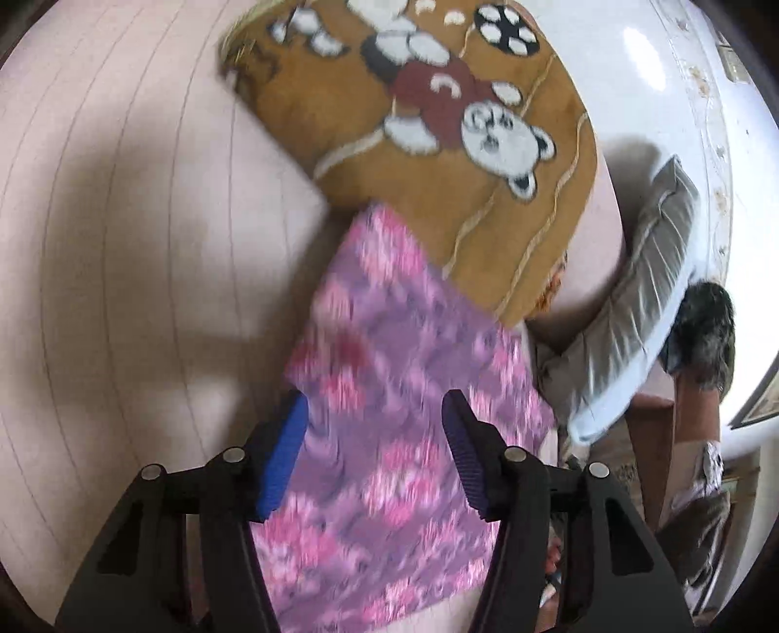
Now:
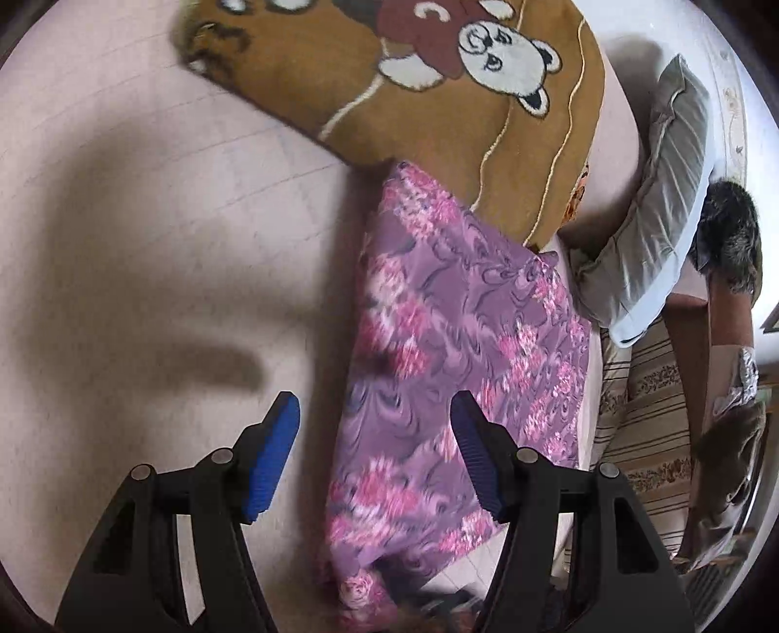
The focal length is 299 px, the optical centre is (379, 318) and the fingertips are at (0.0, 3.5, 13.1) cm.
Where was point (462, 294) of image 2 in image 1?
[412, 345]
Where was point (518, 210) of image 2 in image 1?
[487, 286]
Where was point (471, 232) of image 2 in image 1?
[431, 286]
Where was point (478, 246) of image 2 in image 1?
[437, 304]
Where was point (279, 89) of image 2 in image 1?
[290, 120]
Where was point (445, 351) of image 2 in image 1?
[384, 398]
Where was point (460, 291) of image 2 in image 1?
[410, 342]
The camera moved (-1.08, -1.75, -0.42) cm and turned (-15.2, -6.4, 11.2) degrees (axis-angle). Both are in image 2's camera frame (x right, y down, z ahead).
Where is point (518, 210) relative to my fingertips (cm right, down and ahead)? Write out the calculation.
Same point in image 1: (487, 286)
Lens distortion: too large to triangulate
Depth ≈ 22.9 cm
Right of the camera ≈ 12.2 cm
Down from the camera ≈ -9.5 cm
From the fingertips = (right, down, depth) − fingertips = (12.2, -9.5, 22.9) − (0.0, 3.5, 13.1) = (12.2, -13.0, 9.8) cm
Between the fingers? no
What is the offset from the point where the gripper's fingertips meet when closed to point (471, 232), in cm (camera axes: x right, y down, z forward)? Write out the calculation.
Same point in image 1: (431, 286)
Lens distortion: too large to triangulate
Depth ≈ 18.4 cm
Right of the camera ≈ 6.0 cm
Down from the camera ≈ -5.7 cm
From the fingertips = (right, down, depth) − fingertips = (6.0, -5.7, 18.4) − (0.0, 3.5, 13.1) = (6.0, -9.2, 5.3) cm
Between the fingers? no
